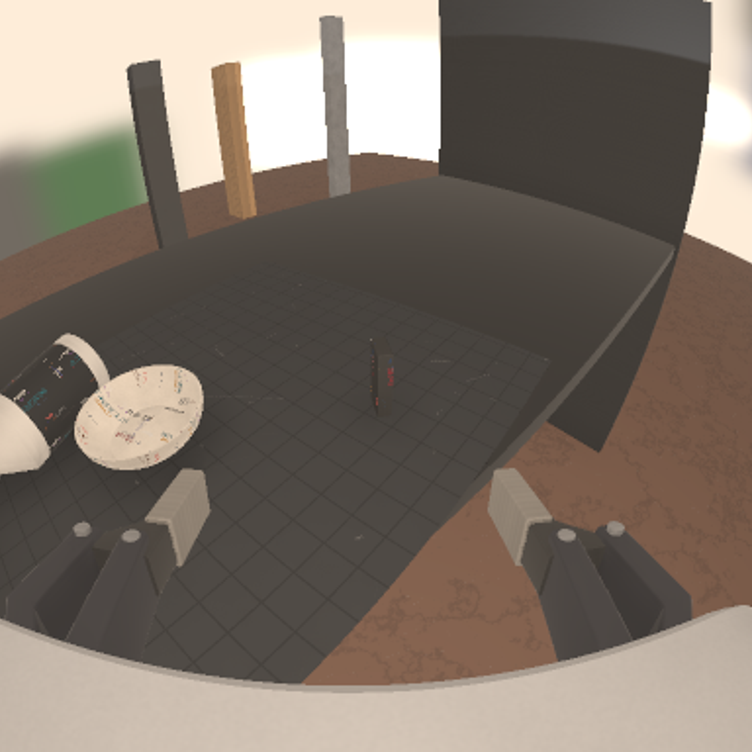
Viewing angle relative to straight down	52 deg
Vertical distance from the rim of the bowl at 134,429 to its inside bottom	2.8 centimeters
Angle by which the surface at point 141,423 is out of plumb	90 deg
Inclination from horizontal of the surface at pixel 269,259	0 deg
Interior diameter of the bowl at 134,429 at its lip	10.6 centimeters
